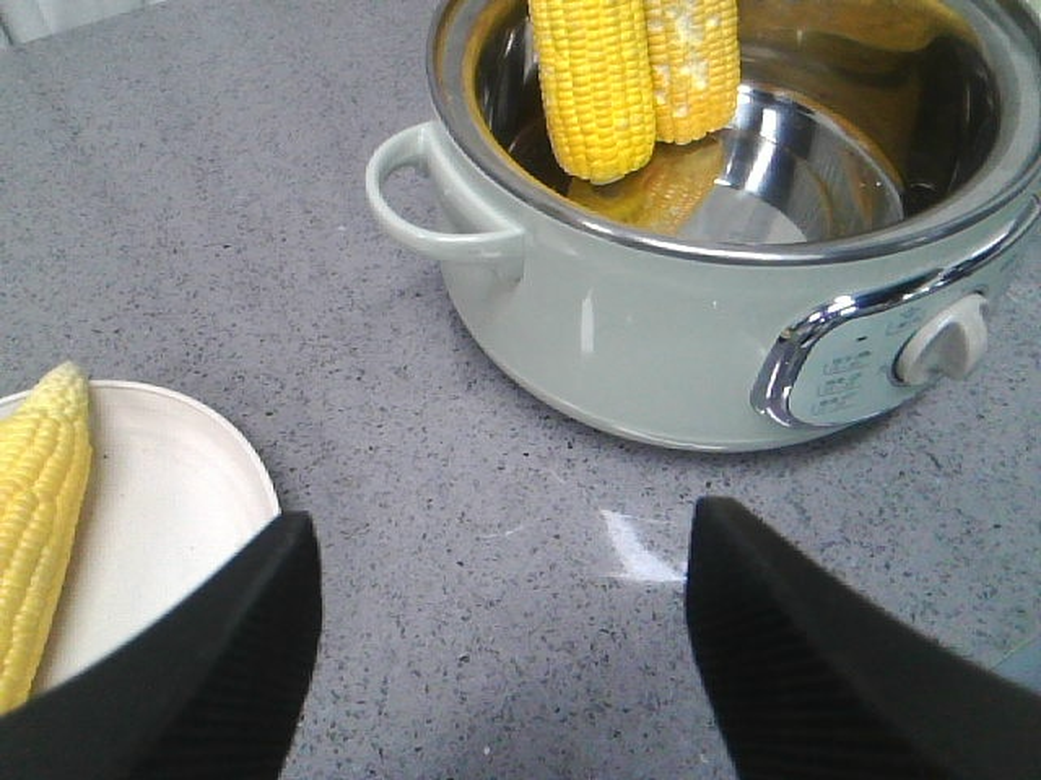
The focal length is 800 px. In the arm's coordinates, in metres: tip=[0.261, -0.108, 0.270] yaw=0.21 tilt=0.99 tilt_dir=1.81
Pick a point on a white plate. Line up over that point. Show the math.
White plate: at (182, 491)
Spot straight below the gripper: (513, 772)
Gap right in the image ≈ -0.140 m
Gap up in the image ≈ 0.107 m
Image right, in the arm's axes = (cos(yaw), sin(yaw)) = (cos(0.21), sin(0.21)) = (0.978, 0.208)
Image up, in the arm's axes = (-sin(yaw), cos(yaw)) = (-0.208, 0.978)
Move = gap right × image right + gap up × image up = -0.140 × (0.978, 0.208) + 0.107 × (-0.208, 0.978) = (-0.159, 0.076) m
New position = tip + move = (0.261, -0.108) + (-0.159, 0.076) = (0.102, -0.032) m
Length of the move = √((-0.159)² + 0.076²) = 0.176 m
Lined up to begin with (within 0.02 m)? 0.176 ≥ 0.02, so no
